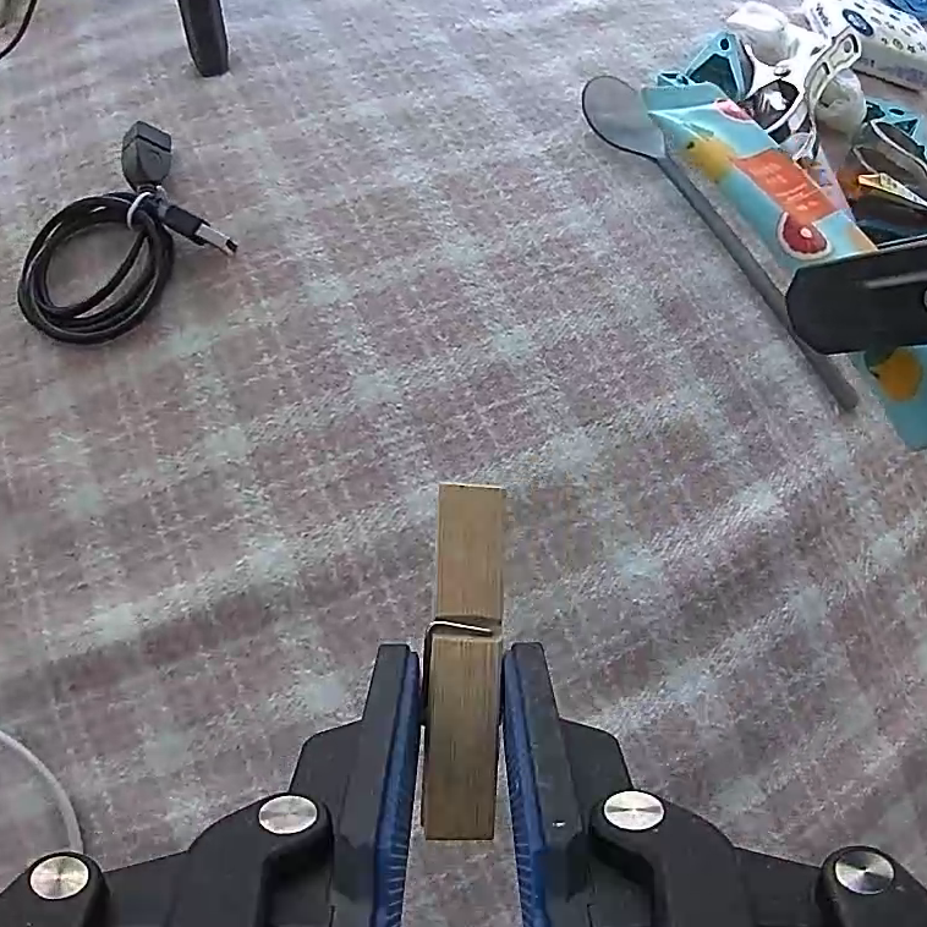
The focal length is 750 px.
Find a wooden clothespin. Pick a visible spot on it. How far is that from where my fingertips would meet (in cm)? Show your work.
Where the fingertips would meet: at (462, 666), depth: about 13.1 cm
Wooden clothespin: at (464, 636), depth: about 11.8 cm
Ahead = object depth - fingertip depth = 11.8 - 13.1 = -1.3 cm
Right of the fingertips: about 0.0 cm
Down from the fingertips: about -0.8 cm
Straight-line distance = sqrt(ahead^2 + right^2 + down^2) = sqrt((-1.3)^2 + 0.0^2 + (-0.8)^2) = 1.5 cm
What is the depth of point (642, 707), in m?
0.201
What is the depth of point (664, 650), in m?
0.208
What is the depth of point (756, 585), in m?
0.218
